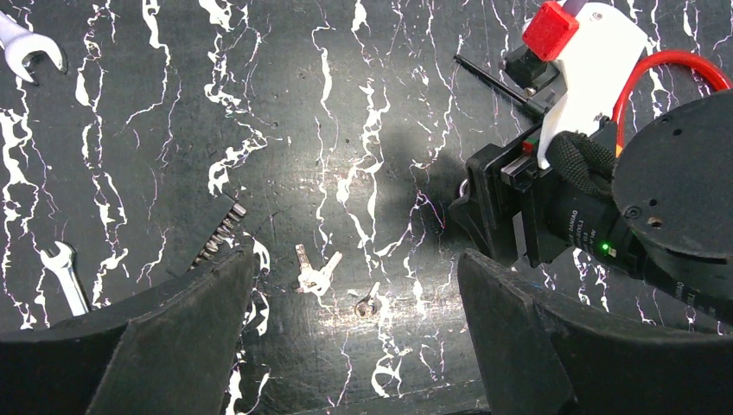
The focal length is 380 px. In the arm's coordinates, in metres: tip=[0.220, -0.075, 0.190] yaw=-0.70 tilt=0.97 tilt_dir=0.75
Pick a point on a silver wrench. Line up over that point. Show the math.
Silver wrench: pixel (60, 264)
Where the gripper would land: (318, 247)
Error right in the picture ≈ -0.199 m
Error up in the picture ≈ -0.013 m
Picture right, in the arm's axes = (cos(yaw), sin(yaw)) = (cos(-0.70), sin(-0.70)) = (0.765, -0.644)
Picture up, in the arm's axes = (-sin(yaw), cos(yaw)) = (0.644, 0.765)
Move = error right × picture right + error up × picture up = -0.199 × (0.765, -0.644) + (-0.013) × (0.644, 0.765) = (-0.161, 0.118) m
Target = tip + move = (0.220, -0.075) + (-0.161, 0.118) = (0.059, 0.043) m
Length of the move = √((-0.161)² + 0.118²) = 0.200 m
Lined up before moving (within 0.02 m)? 0.200 ≥ 0.02, so no
